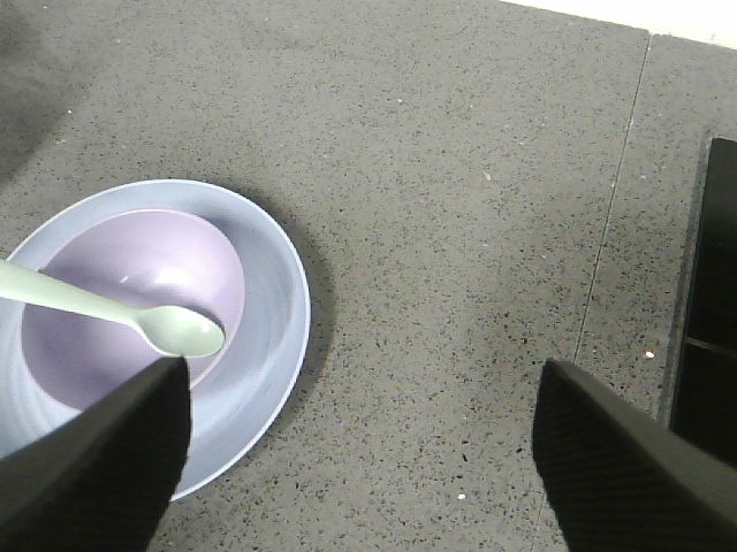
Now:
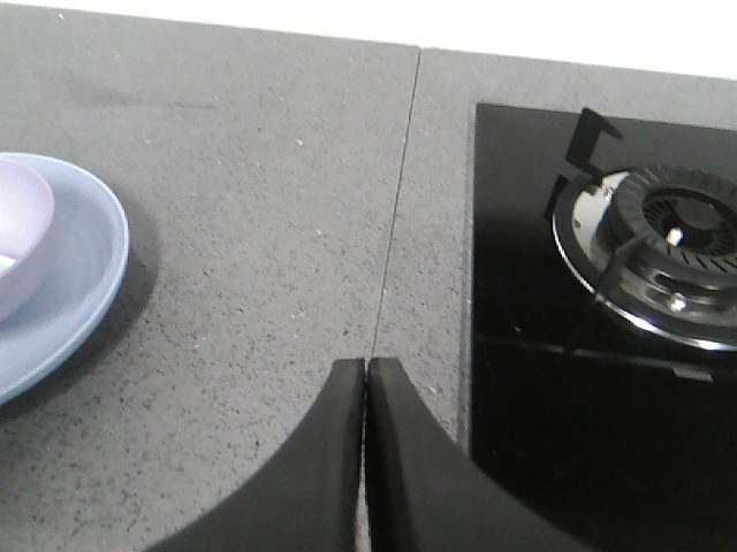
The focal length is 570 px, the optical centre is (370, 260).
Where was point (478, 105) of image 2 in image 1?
[715, 139]
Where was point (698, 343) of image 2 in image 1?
out of view
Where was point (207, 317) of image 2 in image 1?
[377, 402]
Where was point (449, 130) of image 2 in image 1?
[671, 175]
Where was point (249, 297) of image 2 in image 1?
[420, 383]
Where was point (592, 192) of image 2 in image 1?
out of view
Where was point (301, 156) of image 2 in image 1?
[487, 196]
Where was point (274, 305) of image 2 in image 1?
[445, 399]
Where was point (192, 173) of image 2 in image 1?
[370, 205]
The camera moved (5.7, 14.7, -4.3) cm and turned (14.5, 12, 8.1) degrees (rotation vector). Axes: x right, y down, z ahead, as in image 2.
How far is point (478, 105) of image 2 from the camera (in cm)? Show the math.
Match in image 1: (715, 139)
Lens distortion: small
Without the rotation = (715, 139) rotated by (-14.5, -12, -8.1) degrees = (553, 255)
Shift in y = 255 − 105 = 150 px
Pixels from centre = 255 − 260 = -5 px
Depth = (focal length × move down − pixels from centre × move ahead) ÷ shift = (570 × 14.7 − (-5) × (-4.3)) ÷ 150 = (8379 − 21.5) ÷ 150 = 8357.5 ÷ 150 = 55.7 cm
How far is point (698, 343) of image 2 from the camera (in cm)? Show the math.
Match in image 1: out of view, so can't triangulate
Estimated depth ≈ 36.4 cm
